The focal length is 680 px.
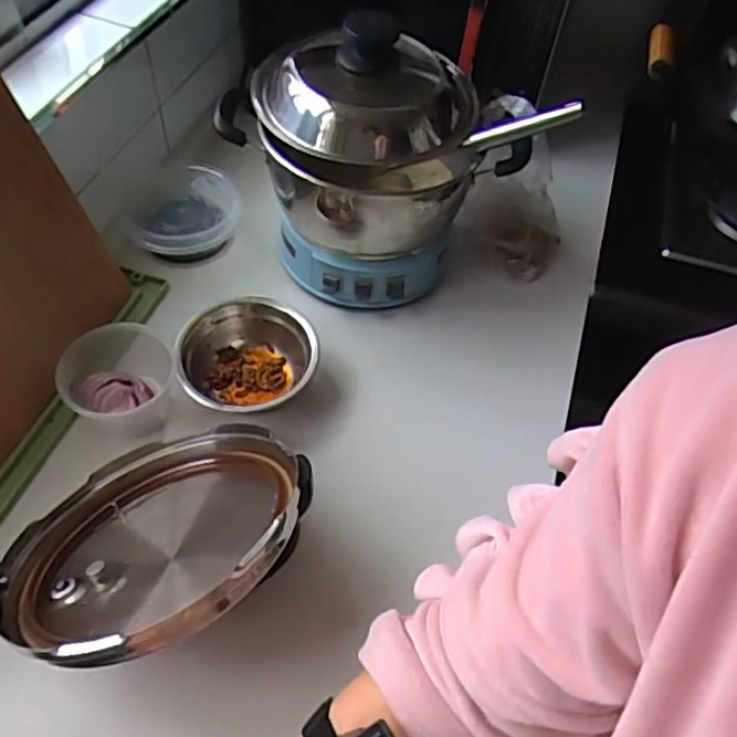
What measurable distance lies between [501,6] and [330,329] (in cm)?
47.6

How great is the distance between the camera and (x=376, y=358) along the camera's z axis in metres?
0.774

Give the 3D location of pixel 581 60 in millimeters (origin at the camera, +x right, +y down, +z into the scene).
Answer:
(313, -453, 996)

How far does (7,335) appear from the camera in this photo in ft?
2.100

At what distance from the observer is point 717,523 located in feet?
0.723

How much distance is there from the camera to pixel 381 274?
78.5 centimetres

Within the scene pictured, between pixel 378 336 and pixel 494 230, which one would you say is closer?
pixel 378 336

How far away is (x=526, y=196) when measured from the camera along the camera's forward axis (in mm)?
824

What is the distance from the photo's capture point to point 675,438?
23.8cm

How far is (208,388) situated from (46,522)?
208mm

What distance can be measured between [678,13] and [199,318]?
92.6cm

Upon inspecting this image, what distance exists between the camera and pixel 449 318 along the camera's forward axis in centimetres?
81.6

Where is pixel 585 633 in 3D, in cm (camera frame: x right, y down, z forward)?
(8.9, 10.9, 27.9)

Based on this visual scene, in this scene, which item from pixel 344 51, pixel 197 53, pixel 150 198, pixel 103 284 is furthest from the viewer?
pixel 197 53

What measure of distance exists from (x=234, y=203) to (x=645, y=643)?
2.289 feet

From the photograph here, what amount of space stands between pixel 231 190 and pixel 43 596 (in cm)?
51.2

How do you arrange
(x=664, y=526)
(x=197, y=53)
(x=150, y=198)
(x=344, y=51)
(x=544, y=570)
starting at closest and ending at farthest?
1. (x=664, y=526)
2. (x=544, y=570)
3. (x=344, y=51)
4. (x=150, y=198)
5. (x=197, y=53)

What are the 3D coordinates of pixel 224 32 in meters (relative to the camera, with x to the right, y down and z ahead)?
(-0.213, -0.498, 1.001)

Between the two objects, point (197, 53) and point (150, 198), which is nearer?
point (150, 198)

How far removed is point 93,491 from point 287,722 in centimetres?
27.5

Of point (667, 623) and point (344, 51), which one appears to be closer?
point (667, 623)

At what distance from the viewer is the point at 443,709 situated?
1.216 feet

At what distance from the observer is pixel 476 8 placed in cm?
86.1
